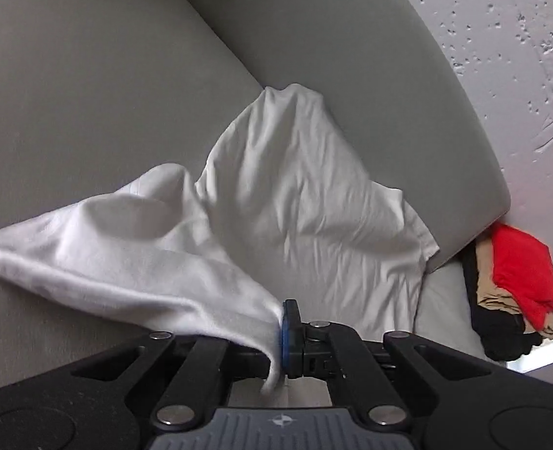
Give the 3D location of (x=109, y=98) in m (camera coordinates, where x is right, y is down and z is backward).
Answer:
(-0.125, -0.094, -0.238)

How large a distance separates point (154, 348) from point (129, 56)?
0.275 m

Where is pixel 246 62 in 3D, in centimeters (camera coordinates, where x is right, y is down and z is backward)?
(-4.2, -21.9, -45.5)

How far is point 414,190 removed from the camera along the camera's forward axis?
552 mm

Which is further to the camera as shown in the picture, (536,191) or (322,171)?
(536,191)

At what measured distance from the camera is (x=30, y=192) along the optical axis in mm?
163

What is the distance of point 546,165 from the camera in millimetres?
607

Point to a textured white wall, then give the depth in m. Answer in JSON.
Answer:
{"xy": [548, 25], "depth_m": 0.444}

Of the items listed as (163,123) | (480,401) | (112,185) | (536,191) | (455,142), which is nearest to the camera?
(480,401)

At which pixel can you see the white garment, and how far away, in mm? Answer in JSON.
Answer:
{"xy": [281, 221], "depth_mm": 353}

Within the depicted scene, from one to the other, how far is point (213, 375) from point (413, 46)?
0.534m

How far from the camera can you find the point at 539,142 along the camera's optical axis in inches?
23.07

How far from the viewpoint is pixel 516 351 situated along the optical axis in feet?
1.724

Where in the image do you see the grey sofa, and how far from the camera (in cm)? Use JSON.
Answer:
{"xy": [38, 97], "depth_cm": 18.7}

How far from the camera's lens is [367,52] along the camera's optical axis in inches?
18.20

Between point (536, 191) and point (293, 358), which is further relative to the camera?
point (536, 191)

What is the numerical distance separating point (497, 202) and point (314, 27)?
449mm

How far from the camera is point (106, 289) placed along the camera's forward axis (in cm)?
13.5

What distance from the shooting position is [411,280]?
557 millimetres

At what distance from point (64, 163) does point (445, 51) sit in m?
0.624
